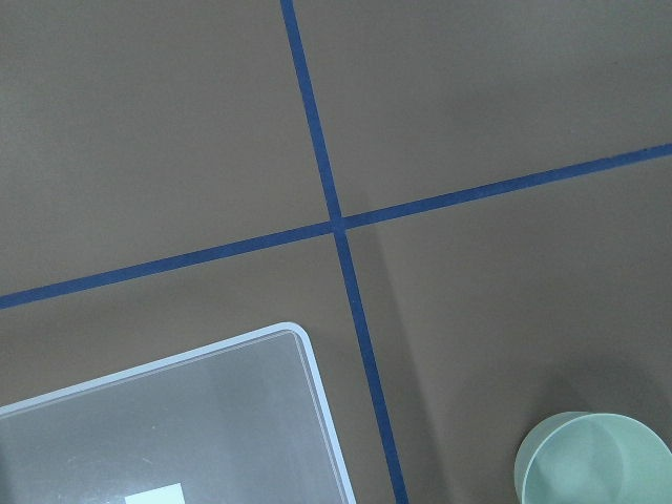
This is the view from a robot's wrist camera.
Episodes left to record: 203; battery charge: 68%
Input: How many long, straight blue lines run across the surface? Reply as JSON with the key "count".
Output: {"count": 2}
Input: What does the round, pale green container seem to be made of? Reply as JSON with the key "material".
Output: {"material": "plastic"}
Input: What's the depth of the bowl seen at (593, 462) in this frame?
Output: 15.7in
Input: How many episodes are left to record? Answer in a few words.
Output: 203 episodes
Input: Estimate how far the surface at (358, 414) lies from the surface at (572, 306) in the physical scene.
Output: 7.8in
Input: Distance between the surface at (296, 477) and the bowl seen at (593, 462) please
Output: 9.6in
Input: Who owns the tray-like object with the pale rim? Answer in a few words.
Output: Can't tell from the photo.
